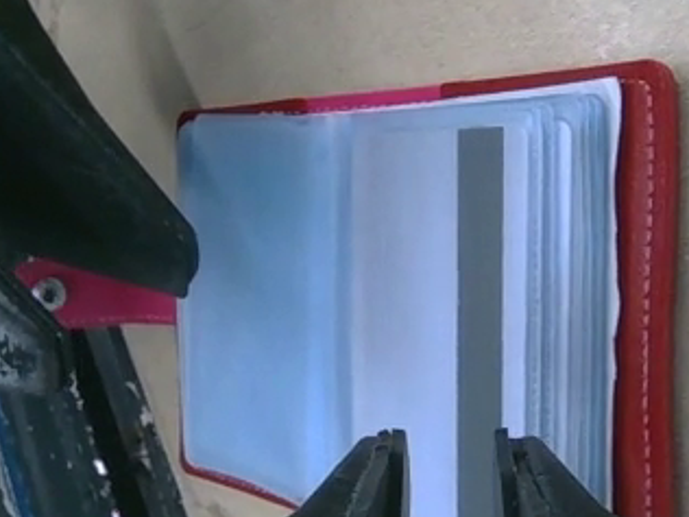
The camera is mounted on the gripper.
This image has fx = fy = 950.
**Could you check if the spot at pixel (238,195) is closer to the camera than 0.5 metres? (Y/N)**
Y

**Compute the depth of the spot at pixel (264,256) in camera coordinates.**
about 0.24 metres

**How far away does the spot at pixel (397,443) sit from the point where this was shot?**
about 0.14 metres

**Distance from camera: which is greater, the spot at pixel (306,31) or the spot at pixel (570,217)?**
the spot at pixel (306,31)

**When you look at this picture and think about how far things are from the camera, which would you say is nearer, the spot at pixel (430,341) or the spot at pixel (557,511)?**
the spot at pixel (557,511)

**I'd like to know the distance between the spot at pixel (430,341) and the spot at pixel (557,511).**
about 0.09 metres

